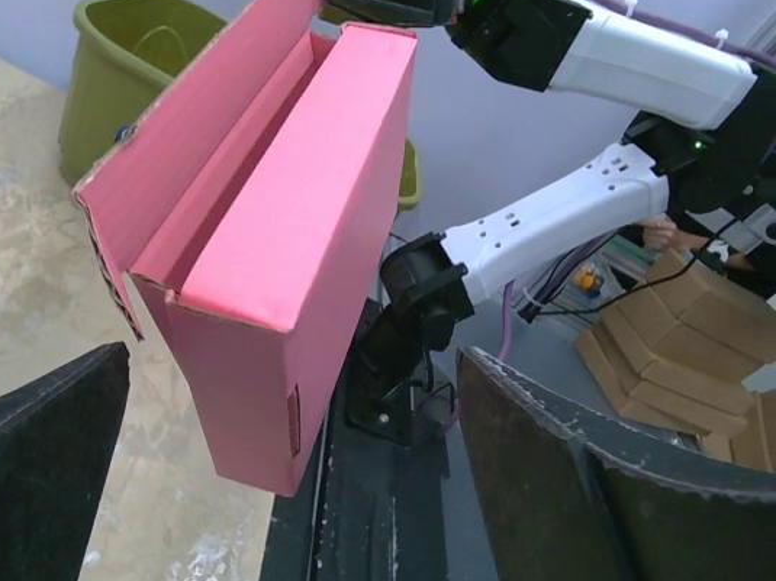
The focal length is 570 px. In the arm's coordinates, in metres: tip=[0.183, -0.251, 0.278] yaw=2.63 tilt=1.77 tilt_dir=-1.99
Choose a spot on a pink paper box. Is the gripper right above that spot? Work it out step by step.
Pink paper box: pixel (242, 207)
Spot straight below the gripper: (289, 357)
Gap right in the image ≈ -0.027 m
Gap up in the image ≈ 0.003 m
Image right, in the arm's axes = (cos(yaw), sin(yaw)) = (cos(2.63), sin(2.63)) = (-0.872, 0.490)
Image up, in the arm's axes = (-sin(yaw), cos(yaw)) = (-0.490, -0.872)
Move = gap right × image right + gap up × image up = -0.027 × (-0.872, 0.490) + 0.003 × (-0.490, -0.872) = (0.022, -0.016) m
Target = tip + move = (0.183, -0.251) + (0.022, -0.016) = (0.205, -0.267) m
Distance to move = √(0.022² + (-0.016)²) = 0.027 m
Lined up (within 0.02 m)? 0.027 ≥ 0.02, so no
